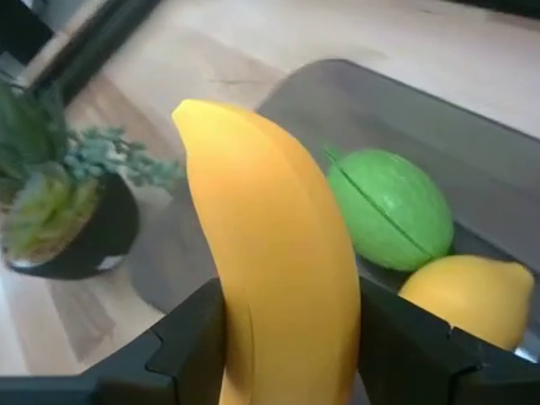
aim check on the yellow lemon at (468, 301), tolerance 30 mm no
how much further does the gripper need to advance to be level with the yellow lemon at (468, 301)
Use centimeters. 3.5 cm
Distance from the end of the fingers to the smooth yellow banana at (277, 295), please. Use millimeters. 26 mm
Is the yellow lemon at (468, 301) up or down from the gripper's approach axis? down
